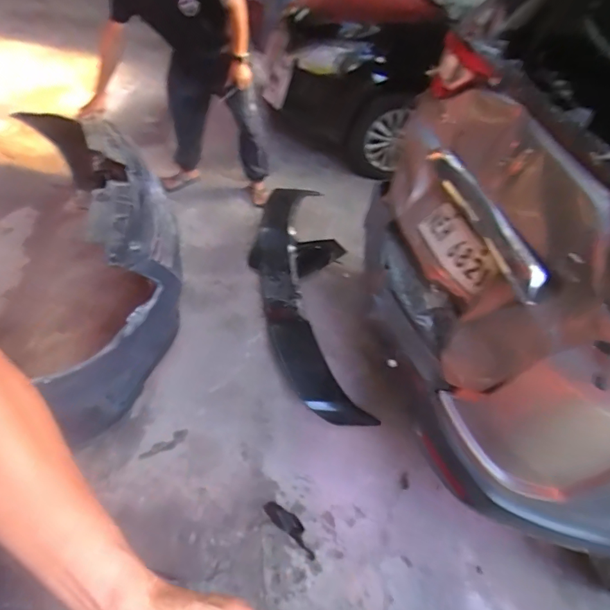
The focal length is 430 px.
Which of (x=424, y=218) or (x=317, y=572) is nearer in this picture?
(x=317, y=572)

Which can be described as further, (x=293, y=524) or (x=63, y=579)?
(x=293, y=524)

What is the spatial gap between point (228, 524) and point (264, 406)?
15.59 inches

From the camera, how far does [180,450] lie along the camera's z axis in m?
1.37

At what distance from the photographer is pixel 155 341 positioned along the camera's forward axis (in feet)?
4.91

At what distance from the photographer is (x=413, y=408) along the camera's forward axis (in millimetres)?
1142

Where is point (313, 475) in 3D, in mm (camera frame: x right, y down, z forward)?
(25, 540, 1361)

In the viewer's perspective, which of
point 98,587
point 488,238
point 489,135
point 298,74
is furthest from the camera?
point 298,74

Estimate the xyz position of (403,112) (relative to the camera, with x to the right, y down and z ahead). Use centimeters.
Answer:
(53.7, -105.1, 233.9)

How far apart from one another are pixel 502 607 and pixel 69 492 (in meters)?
1.35

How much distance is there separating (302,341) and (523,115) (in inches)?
40.22

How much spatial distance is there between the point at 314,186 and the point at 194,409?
4.801ft

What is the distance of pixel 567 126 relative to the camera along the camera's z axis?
1.07 metres

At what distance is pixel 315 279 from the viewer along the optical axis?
208.3 cm

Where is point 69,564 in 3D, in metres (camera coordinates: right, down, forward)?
(-0.169, 0.187, 0.309)

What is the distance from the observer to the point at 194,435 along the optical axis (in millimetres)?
1412

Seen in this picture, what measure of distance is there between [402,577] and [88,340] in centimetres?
137.6

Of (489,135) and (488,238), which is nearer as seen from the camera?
(488,238)

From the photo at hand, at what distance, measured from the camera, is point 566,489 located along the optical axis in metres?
0.83

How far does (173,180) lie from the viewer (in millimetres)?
2375

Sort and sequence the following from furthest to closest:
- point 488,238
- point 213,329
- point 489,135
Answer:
point 213,329, point 489,135, point 488,238

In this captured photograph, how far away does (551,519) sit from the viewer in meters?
0.91

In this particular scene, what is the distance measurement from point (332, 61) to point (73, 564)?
252.9cm
